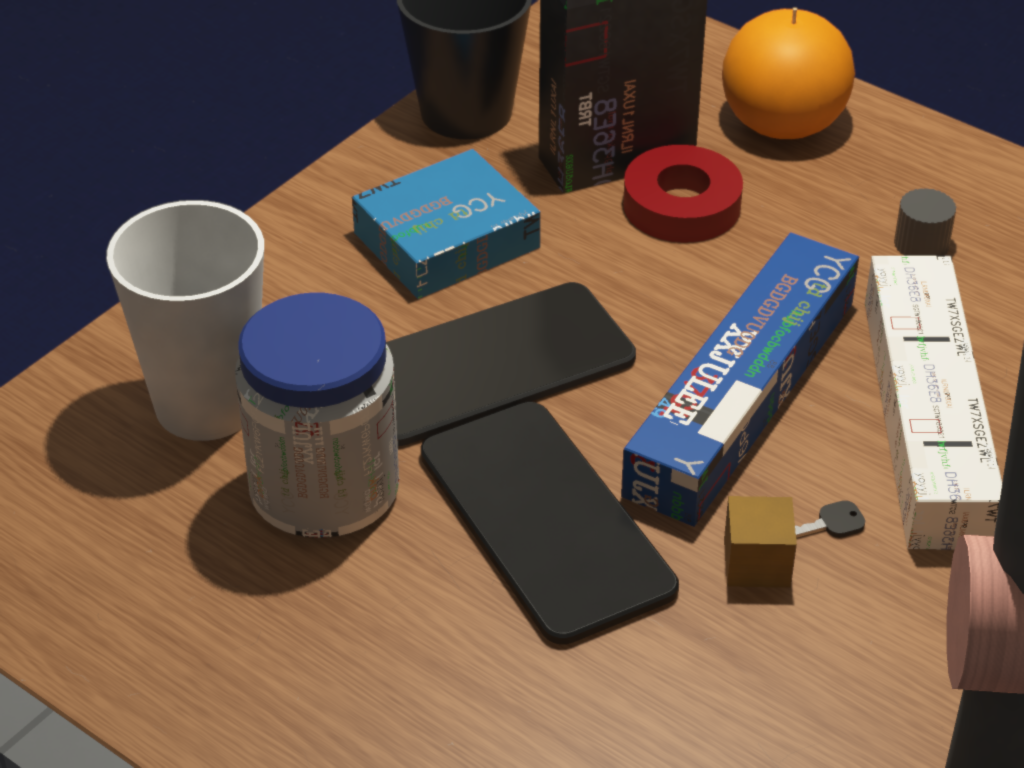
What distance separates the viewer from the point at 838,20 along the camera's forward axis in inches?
114.58

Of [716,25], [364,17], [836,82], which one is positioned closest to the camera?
[836,82]

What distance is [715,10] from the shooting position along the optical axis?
2.928m

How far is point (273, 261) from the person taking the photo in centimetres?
124.6

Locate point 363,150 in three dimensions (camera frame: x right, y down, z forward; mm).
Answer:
(-93, -146, 1325)

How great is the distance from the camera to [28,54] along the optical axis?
112.22 inches

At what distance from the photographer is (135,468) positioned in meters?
1.122

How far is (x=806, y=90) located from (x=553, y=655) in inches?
16.89

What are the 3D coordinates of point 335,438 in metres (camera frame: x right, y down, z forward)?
(-0.086, 0.026, 1.032)

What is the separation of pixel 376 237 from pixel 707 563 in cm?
29.9

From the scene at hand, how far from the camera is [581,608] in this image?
1.041m

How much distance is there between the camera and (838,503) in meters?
1.099

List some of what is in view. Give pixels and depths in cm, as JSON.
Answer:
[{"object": "phone", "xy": [549, 523], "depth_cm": 108.2}, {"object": "jar", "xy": [318, 414], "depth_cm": 102.3}]

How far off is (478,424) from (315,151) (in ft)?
5.274

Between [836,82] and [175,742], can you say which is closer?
[175,742]

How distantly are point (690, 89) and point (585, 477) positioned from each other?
291mm

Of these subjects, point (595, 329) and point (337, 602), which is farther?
point (595, 329)

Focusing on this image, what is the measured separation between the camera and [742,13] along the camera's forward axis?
2.923m
